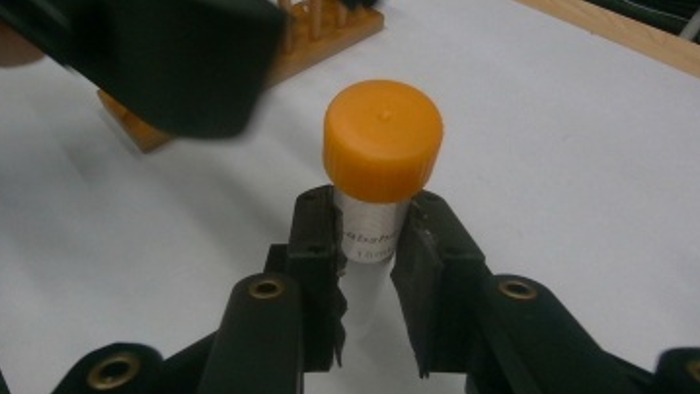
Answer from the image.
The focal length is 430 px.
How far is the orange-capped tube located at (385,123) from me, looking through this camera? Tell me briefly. It's roughly 2 inches from the lens.
